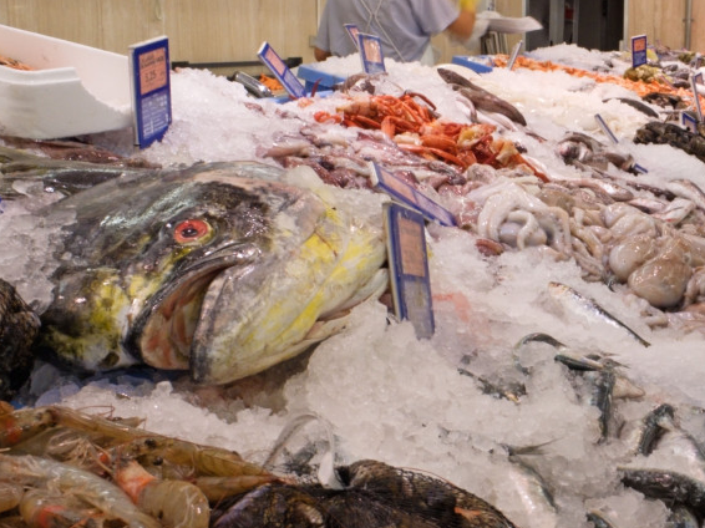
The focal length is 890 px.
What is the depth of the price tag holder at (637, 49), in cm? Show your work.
Edge pixels: (638, 34), (639, 66)
Real size ≈ 32.1 cm
Apparent size = √((639 - 638)² + (66 - 34)²) = 32 px
Depth = focal length × real size / apparent size = 890 × 32.1 / 32 = 892.8 cm
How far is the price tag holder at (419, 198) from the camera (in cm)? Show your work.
Edge pixels: (372, 171), (456, 226)
Real size ≈ 33.0 cm
Apparent size = √((456 - 372)² + (226 - 171)²) = 100 px
Depth = focal length × real size / apparent size = 890 × 33.0 / 100 = 293.7 cm
